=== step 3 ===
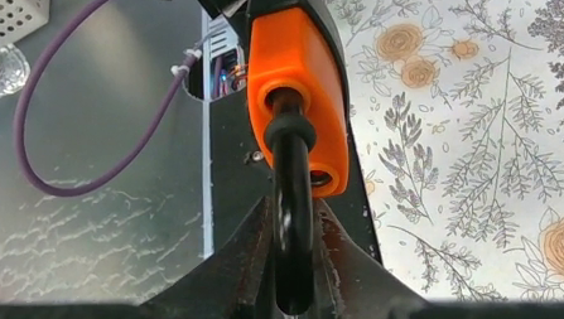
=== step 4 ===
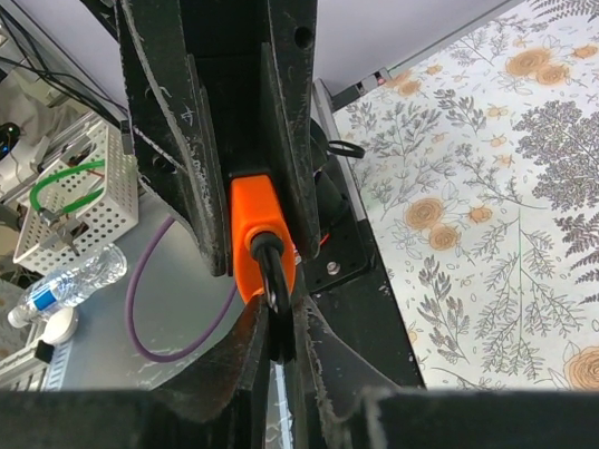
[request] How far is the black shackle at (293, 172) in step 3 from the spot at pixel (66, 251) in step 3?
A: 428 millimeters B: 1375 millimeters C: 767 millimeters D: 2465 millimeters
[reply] A
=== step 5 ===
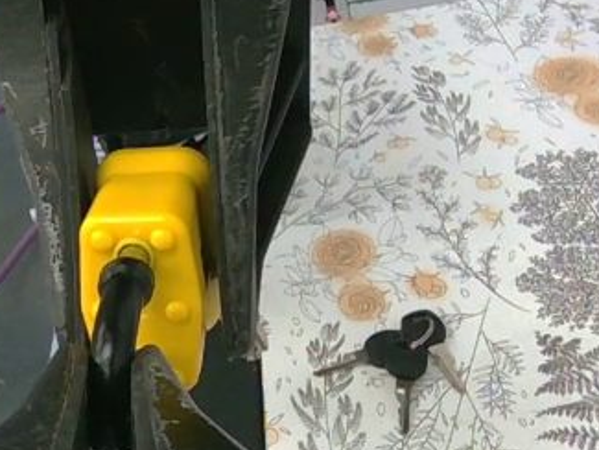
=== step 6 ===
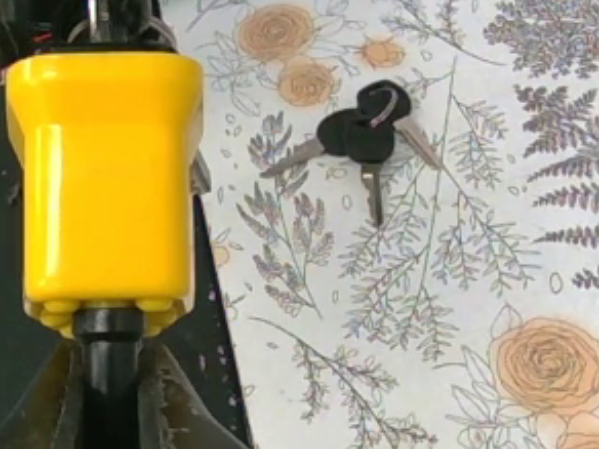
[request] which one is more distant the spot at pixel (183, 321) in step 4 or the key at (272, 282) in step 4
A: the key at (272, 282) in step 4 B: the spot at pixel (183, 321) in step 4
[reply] B
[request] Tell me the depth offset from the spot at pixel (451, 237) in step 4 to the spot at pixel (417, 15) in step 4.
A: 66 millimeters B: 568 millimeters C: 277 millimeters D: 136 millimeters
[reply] C
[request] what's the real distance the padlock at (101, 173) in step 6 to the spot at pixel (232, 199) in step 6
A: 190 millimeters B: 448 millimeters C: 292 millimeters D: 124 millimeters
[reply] C
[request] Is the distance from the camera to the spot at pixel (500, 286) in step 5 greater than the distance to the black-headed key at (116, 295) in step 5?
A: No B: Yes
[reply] B
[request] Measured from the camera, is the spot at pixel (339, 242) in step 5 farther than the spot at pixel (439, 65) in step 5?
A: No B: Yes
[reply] A
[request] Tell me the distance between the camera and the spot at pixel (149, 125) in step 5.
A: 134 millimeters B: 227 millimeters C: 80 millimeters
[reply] B
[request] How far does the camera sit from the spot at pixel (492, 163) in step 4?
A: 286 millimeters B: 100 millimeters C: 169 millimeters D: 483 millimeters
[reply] D
